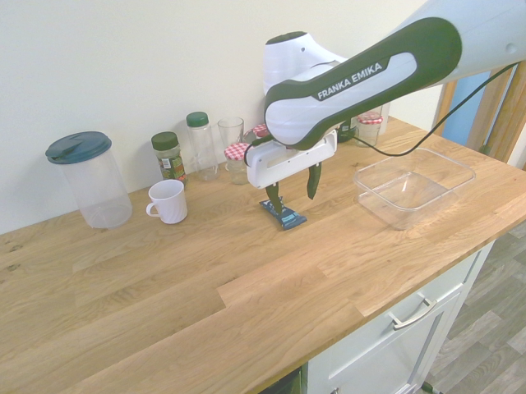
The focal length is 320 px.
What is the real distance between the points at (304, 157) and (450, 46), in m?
0.360
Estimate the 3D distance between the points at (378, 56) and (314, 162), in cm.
34.2
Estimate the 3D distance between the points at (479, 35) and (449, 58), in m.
0.030
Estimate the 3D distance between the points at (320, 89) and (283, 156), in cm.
23.8
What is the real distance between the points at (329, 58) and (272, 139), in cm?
17.2
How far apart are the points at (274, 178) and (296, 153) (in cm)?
6.6
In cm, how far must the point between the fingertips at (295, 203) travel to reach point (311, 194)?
4.2
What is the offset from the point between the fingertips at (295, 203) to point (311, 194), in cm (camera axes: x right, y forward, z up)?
3.7, -0.1, 2.0
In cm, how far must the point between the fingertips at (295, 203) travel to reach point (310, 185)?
5.3
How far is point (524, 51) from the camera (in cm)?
29.7
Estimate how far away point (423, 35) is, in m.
0.303
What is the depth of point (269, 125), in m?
0.458
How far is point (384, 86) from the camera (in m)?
0.344
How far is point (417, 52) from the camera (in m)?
0.310
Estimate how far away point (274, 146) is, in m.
0.597
